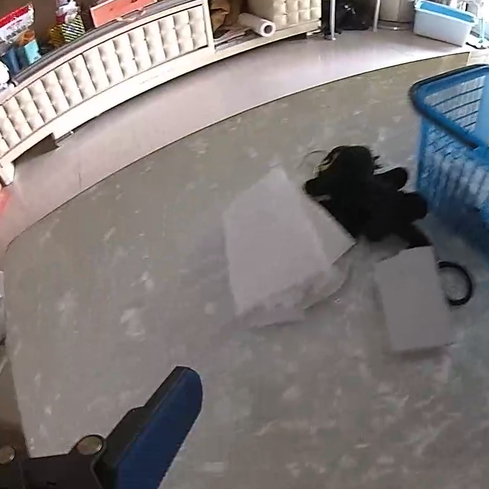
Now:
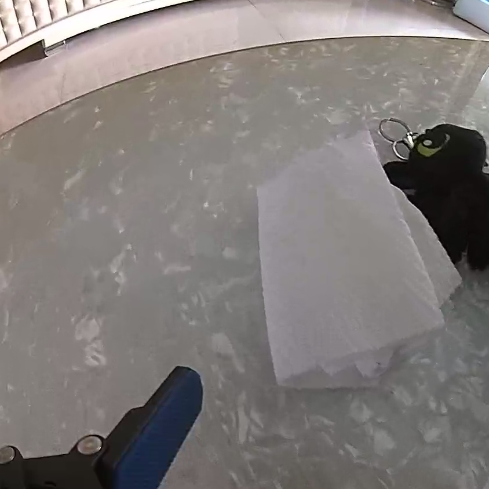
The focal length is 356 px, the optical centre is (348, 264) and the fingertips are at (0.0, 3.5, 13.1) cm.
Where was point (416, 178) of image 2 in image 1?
[330, 189]
